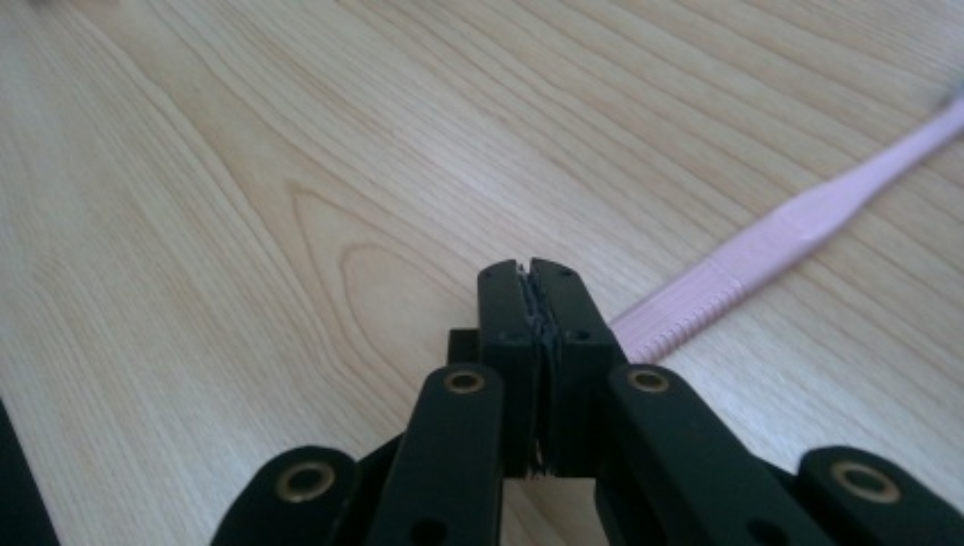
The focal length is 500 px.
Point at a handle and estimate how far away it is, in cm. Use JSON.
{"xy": [728, 278], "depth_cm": 11.6}
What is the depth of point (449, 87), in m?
0.153
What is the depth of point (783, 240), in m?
0.117
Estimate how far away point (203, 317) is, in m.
0.138
